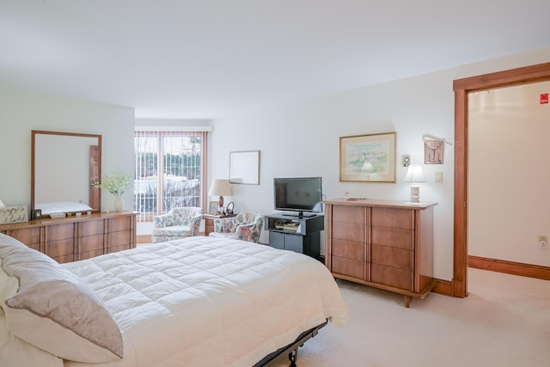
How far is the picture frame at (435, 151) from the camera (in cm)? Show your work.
Edges: (434, 140), (434, 164)
Real size ≈ 26.6 cm
Size in the image = 164 − 140 = 24 px
Focal length ≈ 310 px
Distance from the camera = focal length × real size ÷ size in the image = 310 × 26.6 ÷ 24 = 343.6 cm
